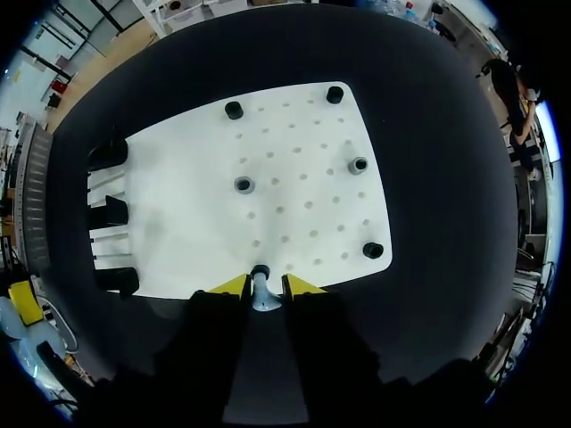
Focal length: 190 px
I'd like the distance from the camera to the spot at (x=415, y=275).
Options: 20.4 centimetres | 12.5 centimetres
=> 12.5 centimetres
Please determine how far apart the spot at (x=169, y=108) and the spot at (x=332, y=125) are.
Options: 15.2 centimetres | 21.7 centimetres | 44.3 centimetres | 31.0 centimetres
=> 15.2 centimetres
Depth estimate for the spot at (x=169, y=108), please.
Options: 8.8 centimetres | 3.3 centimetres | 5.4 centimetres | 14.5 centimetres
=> 14.5 centimetres
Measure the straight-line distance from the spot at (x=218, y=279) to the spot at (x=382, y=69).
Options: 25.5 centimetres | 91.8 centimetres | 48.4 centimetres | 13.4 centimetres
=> 25.5 centimetres
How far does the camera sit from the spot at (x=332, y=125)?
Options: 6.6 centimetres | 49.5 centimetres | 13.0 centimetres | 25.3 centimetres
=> 13.0 centimetres
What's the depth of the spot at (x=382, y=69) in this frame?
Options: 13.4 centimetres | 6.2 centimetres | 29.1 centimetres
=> 13.4 centimetres
